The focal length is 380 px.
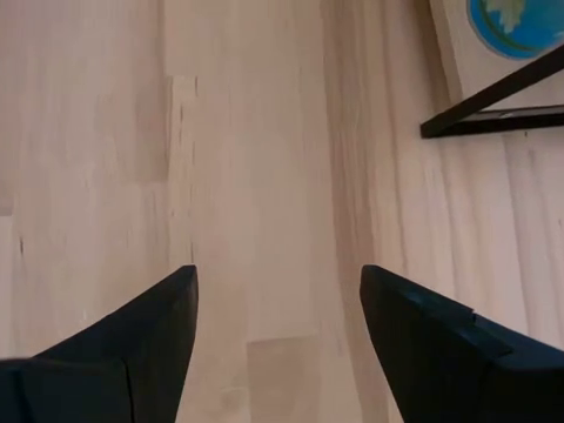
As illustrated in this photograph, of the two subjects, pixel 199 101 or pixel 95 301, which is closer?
pixel 95 301

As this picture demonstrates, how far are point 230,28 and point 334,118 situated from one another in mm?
97

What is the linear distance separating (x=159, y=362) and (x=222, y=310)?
0.174m

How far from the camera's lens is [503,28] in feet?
0.810

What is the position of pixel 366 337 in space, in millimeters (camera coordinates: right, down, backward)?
(56, 85, -262)

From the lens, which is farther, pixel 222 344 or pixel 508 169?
pixel 508 169

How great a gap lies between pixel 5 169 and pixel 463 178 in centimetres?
31.5

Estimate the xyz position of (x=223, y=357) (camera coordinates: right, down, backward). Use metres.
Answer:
(-0.037, 0.092, -0.235)

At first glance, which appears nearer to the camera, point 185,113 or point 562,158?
point 185,113

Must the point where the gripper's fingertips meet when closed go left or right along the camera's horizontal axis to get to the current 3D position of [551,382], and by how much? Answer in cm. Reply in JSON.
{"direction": "right", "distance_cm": 3.3}

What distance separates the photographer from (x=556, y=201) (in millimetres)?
318

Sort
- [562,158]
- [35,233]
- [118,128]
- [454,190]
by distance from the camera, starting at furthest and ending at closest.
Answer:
[562,158] > [454,190] > [118,128] > [35,233]

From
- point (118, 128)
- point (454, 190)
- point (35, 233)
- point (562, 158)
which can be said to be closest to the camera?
point (35, 233)

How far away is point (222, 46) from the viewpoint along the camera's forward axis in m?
0.263

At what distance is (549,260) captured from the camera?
308mm

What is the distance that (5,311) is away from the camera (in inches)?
8.09

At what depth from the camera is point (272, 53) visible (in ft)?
0.892

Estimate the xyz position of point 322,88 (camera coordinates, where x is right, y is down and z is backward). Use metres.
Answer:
(0.028, -0.089, -0.278)

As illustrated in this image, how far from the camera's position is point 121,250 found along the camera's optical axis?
227 millimetres

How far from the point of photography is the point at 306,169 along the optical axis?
267 mm

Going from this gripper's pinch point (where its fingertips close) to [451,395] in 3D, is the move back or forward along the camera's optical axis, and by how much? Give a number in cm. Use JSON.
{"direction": "back", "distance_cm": 3.9}

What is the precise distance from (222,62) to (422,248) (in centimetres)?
19.3

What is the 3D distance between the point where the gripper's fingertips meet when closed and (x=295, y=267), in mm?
147

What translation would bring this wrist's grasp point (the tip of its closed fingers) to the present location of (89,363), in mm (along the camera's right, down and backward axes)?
(-29, 3, 57)

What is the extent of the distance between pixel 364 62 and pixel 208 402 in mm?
259

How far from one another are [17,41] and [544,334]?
1.383 feet

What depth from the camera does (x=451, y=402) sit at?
70mm
